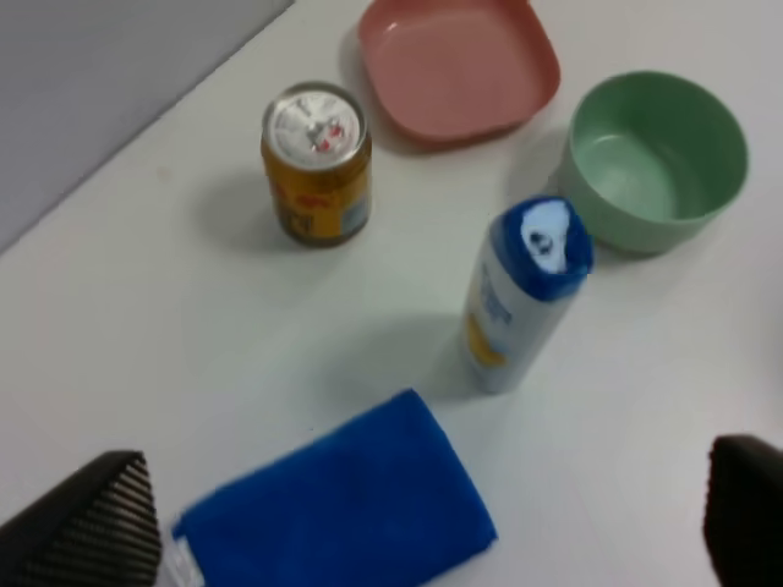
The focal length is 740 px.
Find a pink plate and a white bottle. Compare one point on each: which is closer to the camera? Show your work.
Pink plate: pixel (459, 64), depth ≈ 57.6 cm
White bottle: pixel (525, 300), depth ≈ 33.0 cm
Compare the depths: 33.0 < 57.6
Closer to the camera: white bottle
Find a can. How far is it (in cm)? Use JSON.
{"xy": [316, 165], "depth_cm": 40.6}
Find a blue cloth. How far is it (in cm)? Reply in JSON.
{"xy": [344, 502], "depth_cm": 38.5}
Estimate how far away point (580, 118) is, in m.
0.500
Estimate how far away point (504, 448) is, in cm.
44.4
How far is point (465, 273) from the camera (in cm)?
49.4
